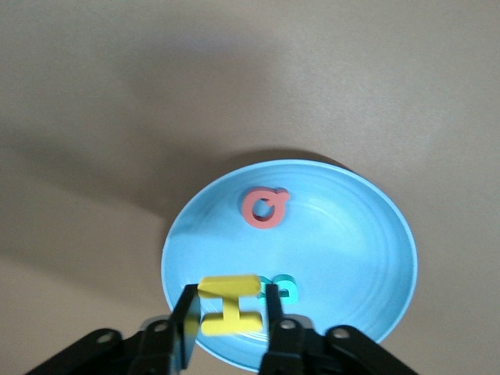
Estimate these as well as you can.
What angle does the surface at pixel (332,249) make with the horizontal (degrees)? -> 0 deg
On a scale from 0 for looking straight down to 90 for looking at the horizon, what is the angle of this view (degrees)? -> 19 deg
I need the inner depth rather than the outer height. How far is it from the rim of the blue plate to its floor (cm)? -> 2.2 cm
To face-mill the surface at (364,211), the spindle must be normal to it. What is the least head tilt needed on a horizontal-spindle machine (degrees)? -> 69 deg
